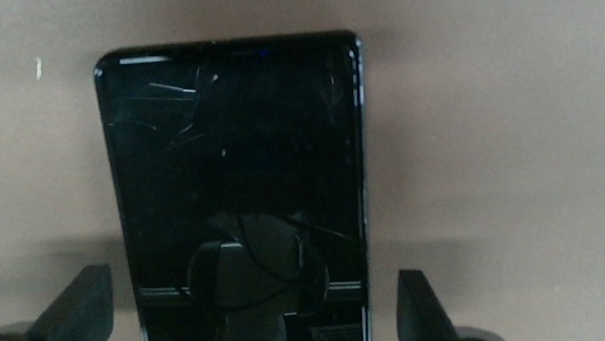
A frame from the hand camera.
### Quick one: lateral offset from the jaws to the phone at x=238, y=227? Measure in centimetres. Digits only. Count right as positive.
-0.4

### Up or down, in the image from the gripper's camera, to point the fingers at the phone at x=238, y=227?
up

